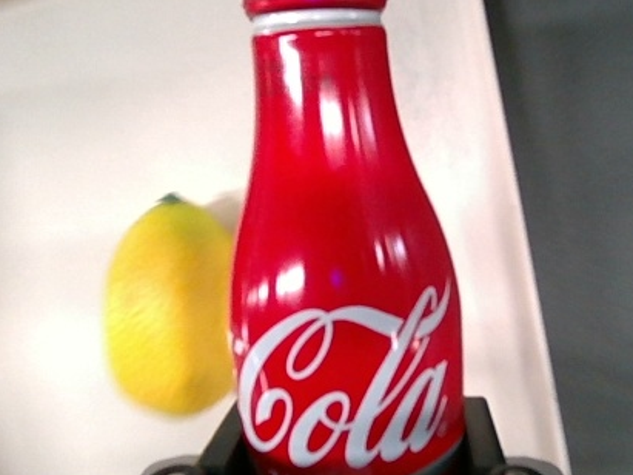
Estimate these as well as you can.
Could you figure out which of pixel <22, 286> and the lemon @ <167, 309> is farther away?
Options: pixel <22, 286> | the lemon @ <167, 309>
pixel <22, 286>
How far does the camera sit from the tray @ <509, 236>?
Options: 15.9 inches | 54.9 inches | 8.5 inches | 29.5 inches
8.5 inches
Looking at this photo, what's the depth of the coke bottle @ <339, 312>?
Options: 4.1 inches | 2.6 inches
4.1 inches
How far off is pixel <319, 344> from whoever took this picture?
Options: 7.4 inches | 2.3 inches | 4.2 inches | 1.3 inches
4.2 inches
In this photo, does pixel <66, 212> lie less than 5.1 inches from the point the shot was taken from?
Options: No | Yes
No
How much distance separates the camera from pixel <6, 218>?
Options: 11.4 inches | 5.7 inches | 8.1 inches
11.4 inches
